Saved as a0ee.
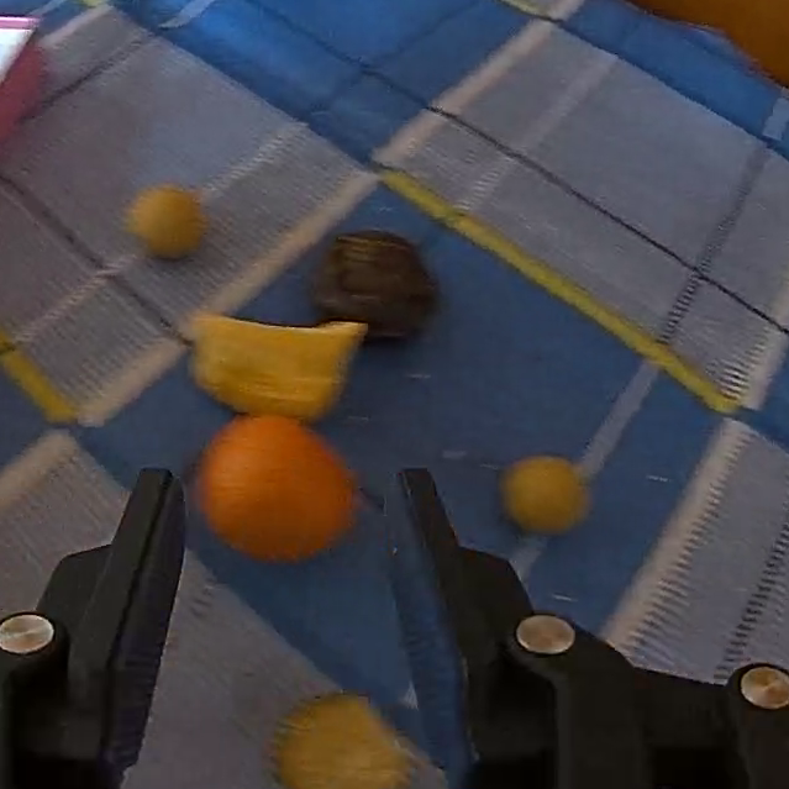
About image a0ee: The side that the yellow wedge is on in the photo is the left.
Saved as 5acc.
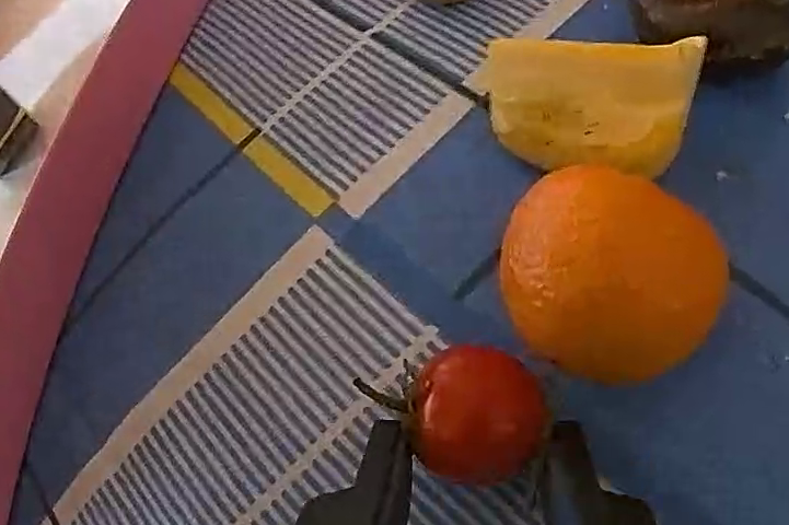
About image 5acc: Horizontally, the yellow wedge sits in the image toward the right.
